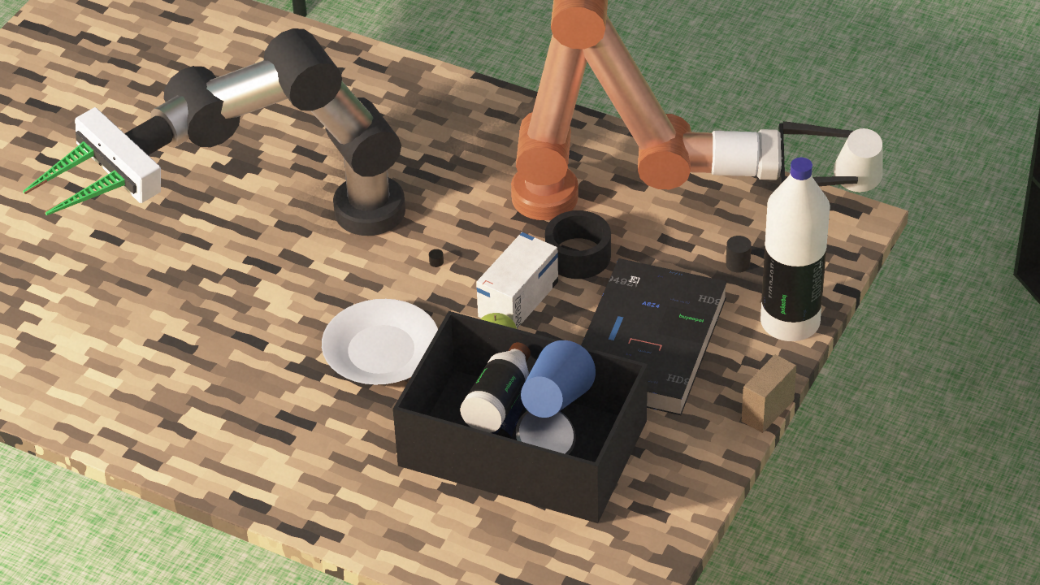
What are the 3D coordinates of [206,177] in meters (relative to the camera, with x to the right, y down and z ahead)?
(-0.492, -0.181, 4.085)

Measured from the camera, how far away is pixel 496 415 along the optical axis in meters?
3.547

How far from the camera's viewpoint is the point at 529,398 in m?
3.556

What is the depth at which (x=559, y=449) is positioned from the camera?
357.8 centimetres

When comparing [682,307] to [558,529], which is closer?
[558,529]

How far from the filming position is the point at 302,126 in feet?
13.662

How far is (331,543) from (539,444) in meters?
0.316

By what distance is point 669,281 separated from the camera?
3850 mm

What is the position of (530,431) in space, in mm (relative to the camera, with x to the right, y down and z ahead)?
(14, 192, 3582)

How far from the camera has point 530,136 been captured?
3.918 meters

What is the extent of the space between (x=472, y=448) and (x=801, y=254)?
0.548 meters

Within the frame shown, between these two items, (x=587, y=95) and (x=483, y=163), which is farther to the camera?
(x=587, y=95)

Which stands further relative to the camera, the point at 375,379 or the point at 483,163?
the point at 483,163

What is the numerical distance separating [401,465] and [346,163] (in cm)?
52.4

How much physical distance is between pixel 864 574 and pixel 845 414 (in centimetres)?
36.0

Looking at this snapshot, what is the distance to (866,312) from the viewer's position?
481.5cm

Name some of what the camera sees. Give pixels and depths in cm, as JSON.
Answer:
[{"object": "cup", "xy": [861, 160], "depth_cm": 387.9}, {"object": "box", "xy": [518, 279], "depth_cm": 380.4}]

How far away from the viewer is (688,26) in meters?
5.406
